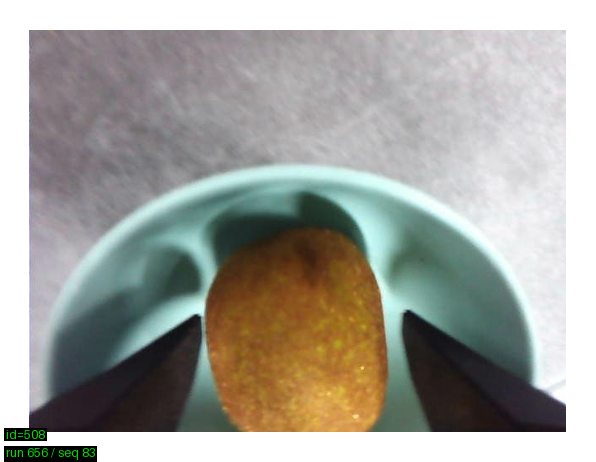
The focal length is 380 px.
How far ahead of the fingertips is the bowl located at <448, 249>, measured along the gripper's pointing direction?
0.4 inches more.
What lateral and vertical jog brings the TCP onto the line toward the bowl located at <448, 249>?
Move 1.8 inches right and 0.8 inches up to align with the bowl located at <448, 249>.
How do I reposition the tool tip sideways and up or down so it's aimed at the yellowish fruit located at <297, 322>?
0.1 inches left and 0.6 inches up, then it's aligned.
